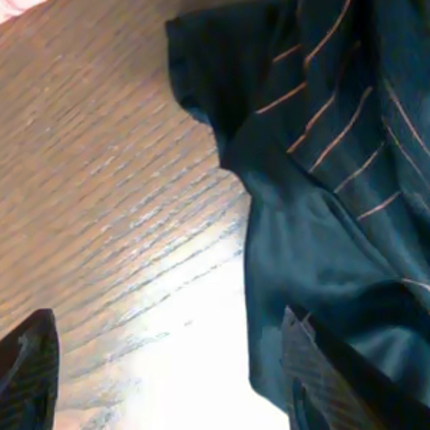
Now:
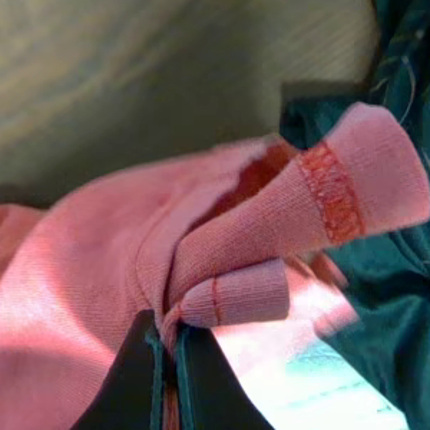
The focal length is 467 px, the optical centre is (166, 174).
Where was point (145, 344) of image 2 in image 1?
on the gripper
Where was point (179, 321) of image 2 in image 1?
on the gripper
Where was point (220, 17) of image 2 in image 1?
out of view
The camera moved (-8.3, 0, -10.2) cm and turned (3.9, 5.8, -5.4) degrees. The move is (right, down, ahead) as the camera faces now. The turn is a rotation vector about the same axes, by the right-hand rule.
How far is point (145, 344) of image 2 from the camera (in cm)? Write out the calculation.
In image 1: it moves with the camera, so can't triangulate
Depth by eye ≈ 7.5 cm
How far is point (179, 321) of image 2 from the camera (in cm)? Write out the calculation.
In image 1: it moves with the camera, so can't triangulate
Depth by eye ≈ 8.5 cm
